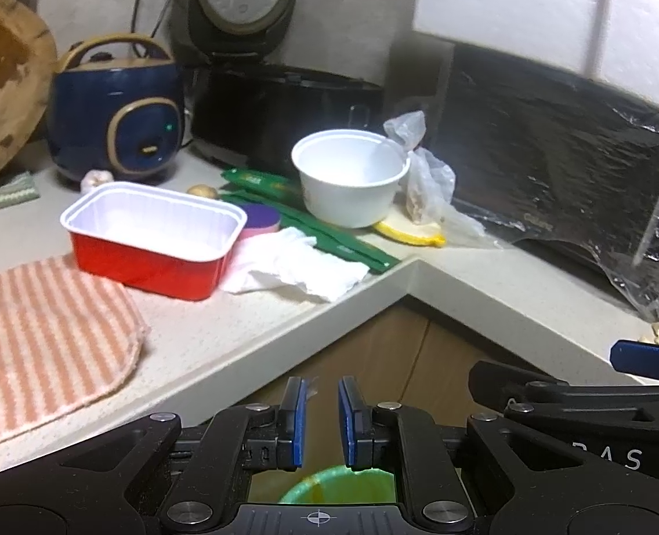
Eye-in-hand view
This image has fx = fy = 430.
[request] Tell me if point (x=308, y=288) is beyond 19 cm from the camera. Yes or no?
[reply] Yes
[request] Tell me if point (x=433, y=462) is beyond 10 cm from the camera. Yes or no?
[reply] No
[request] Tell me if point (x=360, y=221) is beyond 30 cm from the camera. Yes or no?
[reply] Yes
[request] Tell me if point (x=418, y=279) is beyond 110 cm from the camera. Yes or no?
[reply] No
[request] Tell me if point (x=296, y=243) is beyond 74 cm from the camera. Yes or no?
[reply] No
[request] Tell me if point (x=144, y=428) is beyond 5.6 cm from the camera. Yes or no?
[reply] Yes
